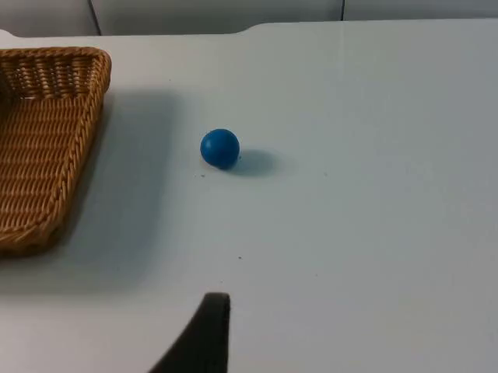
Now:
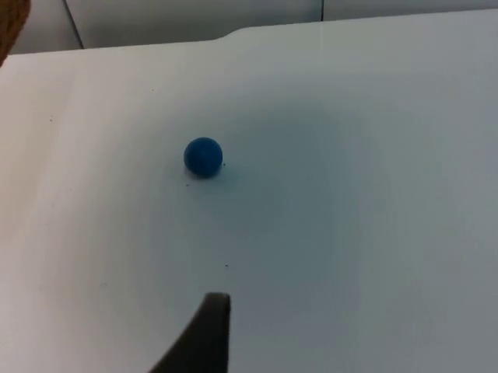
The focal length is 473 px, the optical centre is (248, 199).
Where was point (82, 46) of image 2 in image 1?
[99, 32]
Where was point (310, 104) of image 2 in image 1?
[329, 102]
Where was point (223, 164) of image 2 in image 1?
[239, 157]
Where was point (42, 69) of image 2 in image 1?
hidden
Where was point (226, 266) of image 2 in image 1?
[240, 259]
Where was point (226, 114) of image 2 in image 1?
[244, 108]
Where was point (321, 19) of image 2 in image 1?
[341, 18]
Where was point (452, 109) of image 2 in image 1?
[472, 114]
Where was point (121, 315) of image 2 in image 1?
[133, 303]
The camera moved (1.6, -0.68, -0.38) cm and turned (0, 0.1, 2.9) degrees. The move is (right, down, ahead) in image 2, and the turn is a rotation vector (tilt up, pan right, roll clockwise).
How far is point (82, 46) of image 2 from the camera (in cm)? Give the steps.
Same point in image 1: (99, 32)
Lens distortion: small
Corrected for the turn = (99, 32) rotated by (0, -0.1, -2.9) degrees = (90, 40)
Shift in x = 90 - 82 = 8 px, too small to triangulate
Depth by eye ≈ 81.3 cm
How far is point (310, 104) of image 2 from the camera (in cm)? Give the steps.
Same point in image 1: (329, 102)
Lens distortion: small
Corrected for the turn = (329, 102) rotated by (0, -0.1, -2.9) degrees = (323, 98)
Shift in x = 323 - 310 = 13 px
Pixels from centre = 323 - 248 = 75 px
Depth = (focal length * move right - pixels from centre * move ahead) / shift = (473 * 1.6 - 75 * (-0.38)) / 13 = (756.8 - (-28.5)) / 13 = 785.3 / 13 = 60.4 cm
